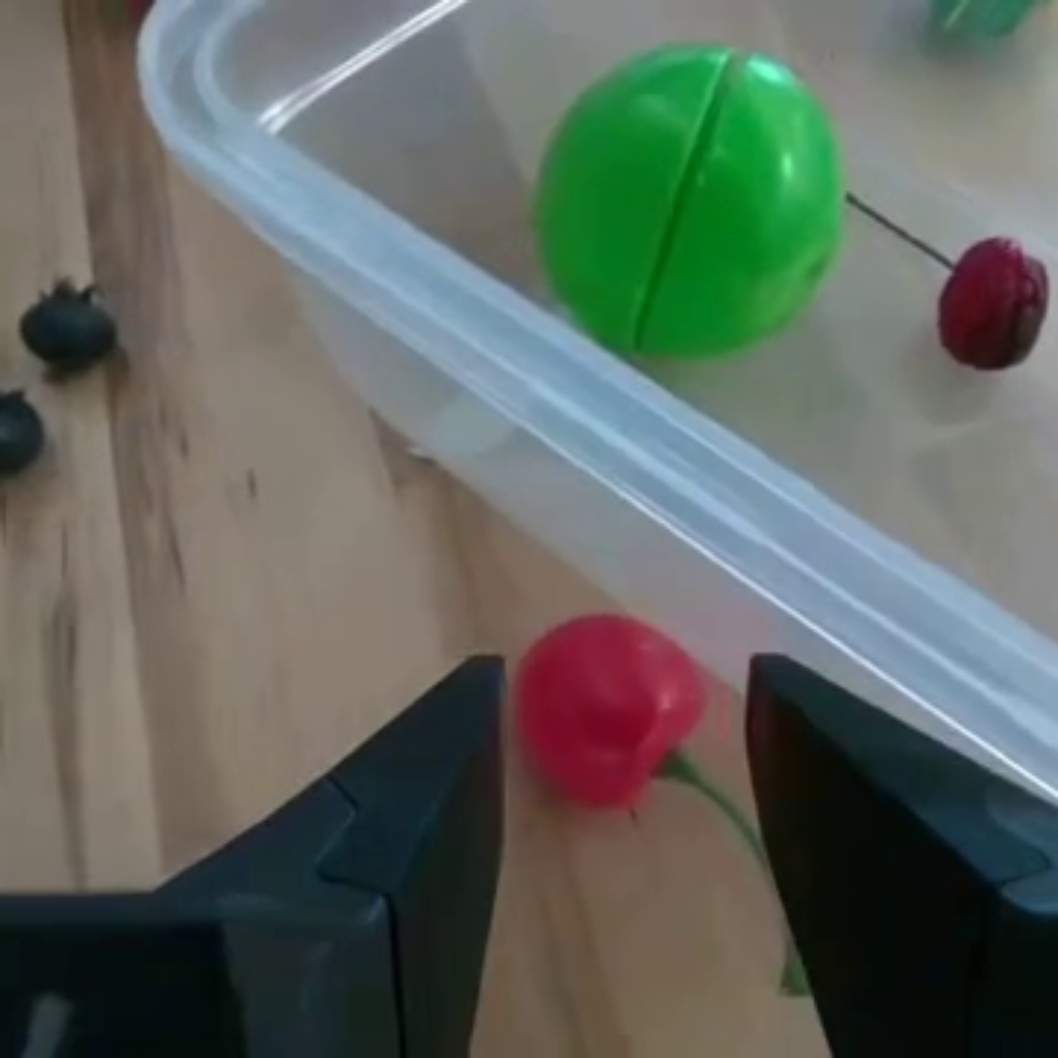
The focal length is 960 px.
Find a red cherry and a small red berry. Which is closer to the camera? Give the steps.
Red cherry: at (606, 686), depth ~ 13.7 cm
Small red berry: at (991, 304), depth ~ 17.8 cm
Compare the depths: 13.7 < 17.8
Closer: red cherry
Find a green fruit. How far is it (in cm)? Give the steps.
Pixel: (692, 180)
Opposite edges: (536, 202), (841, 202)
Size in the image = 841 - 536 = 305 px
Real size ~ 5.1 cm
Distance = focal length * real size / size in the image = 960 * 5.1 / 305 = 16.1 cm
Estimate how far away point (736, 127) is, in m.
0.15
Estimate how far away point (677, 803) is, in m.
0.14
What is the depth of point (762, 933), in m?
0.13
